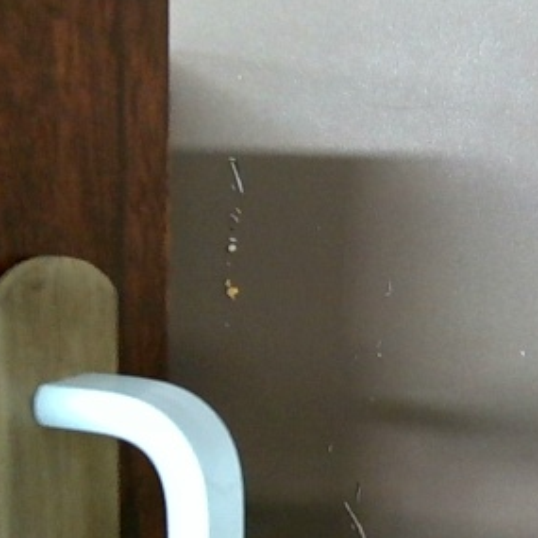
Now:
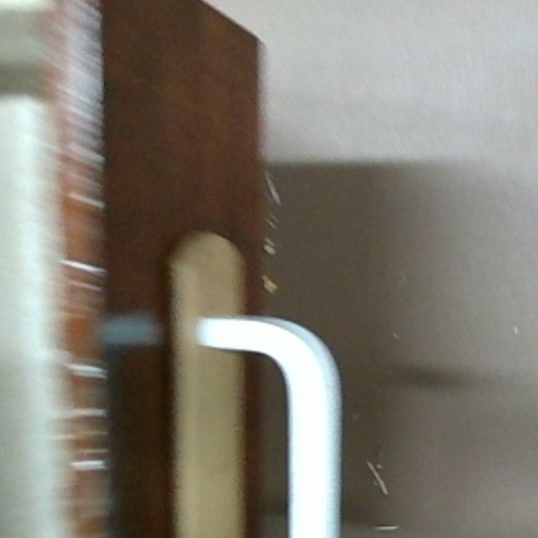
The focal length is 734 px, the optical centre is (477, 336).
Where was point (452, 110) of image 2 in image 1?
[453, 86]
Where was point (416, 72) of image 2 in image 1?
[410, 40]
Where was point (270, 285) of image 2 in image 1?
[232, 291]
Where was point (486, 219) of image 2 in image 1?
[490, 220]
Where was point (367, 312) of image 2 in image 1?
[346, 326]
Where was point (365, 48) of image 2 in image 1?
[350, 9]
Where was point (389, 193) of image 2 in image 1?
[376, 185]
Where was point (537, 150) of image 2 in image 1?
out of view
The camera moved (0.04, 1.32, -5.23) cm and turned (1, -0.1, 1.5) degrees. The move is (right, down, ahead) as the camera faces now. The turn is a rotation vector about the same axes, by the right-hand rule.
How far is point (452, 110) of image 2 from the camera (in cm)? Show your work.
In image 1: (453, 86)
Lens distortion: small
Without the rotation = (453, 86) rotated by (-1, 0.1, -1.5) degrees = (448, 101)
Shift in y = 101 - 110 = -9 px, too small to triangulate
Depth ~ 31.2 cm
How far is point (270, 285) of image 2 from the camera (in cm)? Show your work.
In image 1: (232, 291)
Lens distortion: small
Without the rotation = (232, 291) rotated by (-1, 0.1, -1.5) degrees = (233, 310)
Shift in x = 233 - 270 = -37 px
Pixels from centre = 233 - 477 = -244 px
Depth = (focal length * move right - pixels from centre * move ahead) / shift = (734 * 0.04 - (-244) * (-5.23)) / (-37) = (29.36 - 1276.12) / (-37) = -1246.76 / (-37) = 33.7 cm
